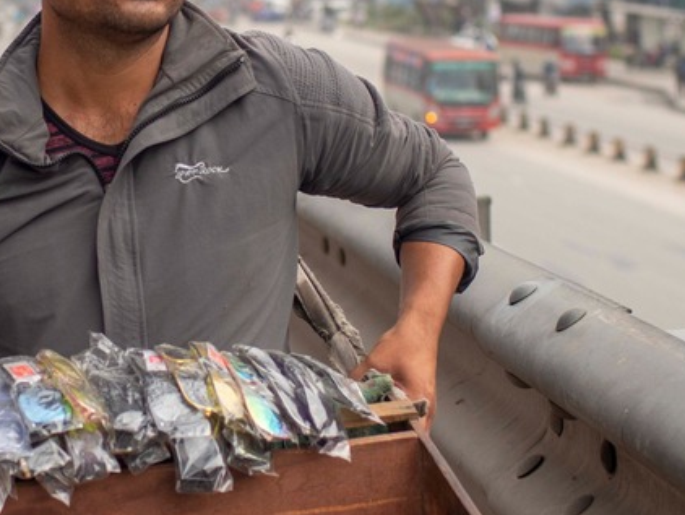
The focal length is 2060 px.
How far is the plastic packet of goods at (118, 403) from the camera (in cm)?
298.8
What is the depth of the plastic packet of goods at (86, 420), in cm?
294.7
